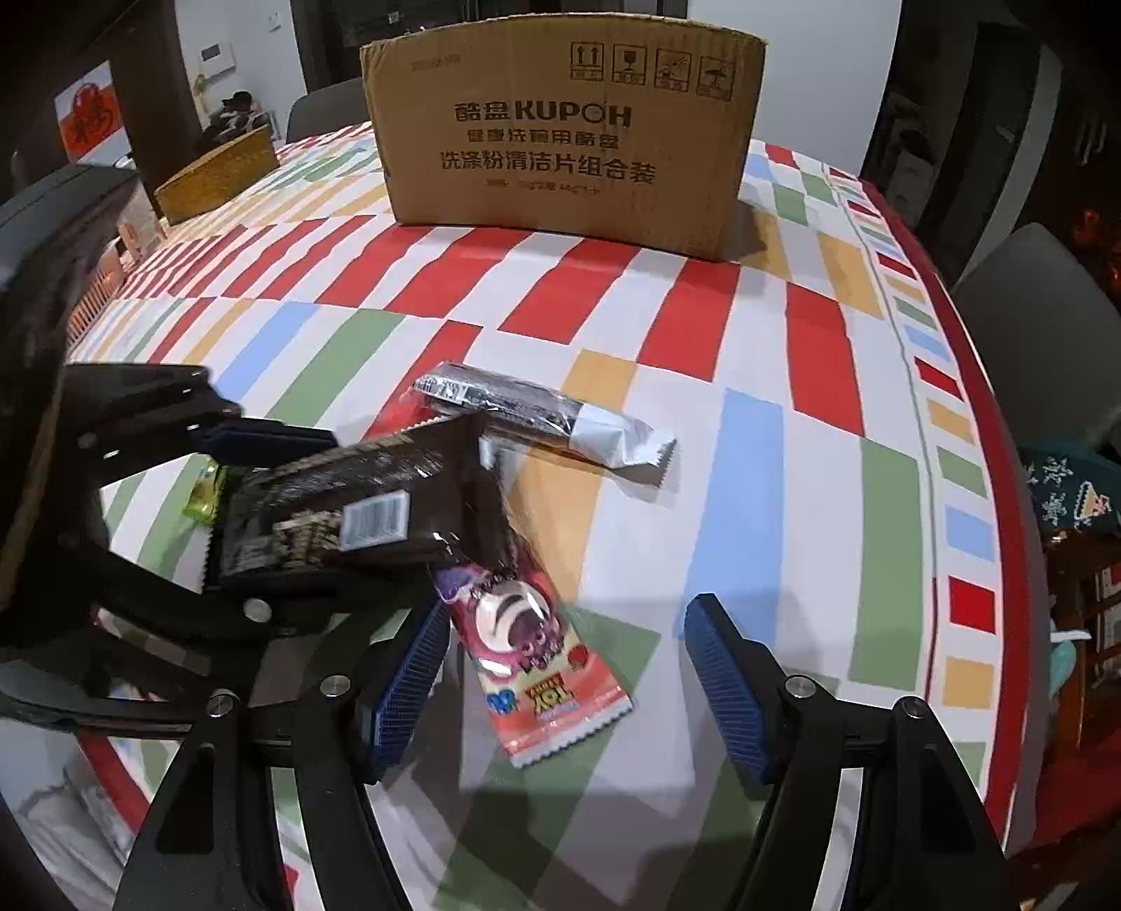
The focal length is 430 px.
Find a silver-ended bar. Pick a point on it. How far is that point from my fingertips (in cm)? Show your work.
Where the fingertips would meet: pixel (570, 601), depth ≈ 12.9 cm
Silver-ended bar: pixel (539, 420), depth ≈ 15.4 cm
Forward = object depth - fingertip depth = 15.4 - 12.9 = 2.5 cm
Right of the fingertips ≈ -1.1 cm
Down from the fingertips ≈ -5.9 cm
Total distance = √(forward² + right² + down²) = √(2.5² + (-1.1)² + (-5.9)²) = 6.5 cm
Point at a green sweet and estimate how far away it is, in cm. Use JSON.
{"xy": [207, 490], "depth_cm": 14.3}
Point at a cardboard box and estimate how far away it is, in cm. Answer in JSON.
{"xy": [560, 141], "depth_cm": 18.5}
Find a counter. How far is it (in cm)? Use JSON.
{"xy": [736, 490], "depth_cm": 15.5}
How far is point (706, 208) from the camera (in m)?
0.199
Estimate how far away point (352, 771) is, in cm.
5.3
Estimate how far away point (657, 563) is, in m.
0.141
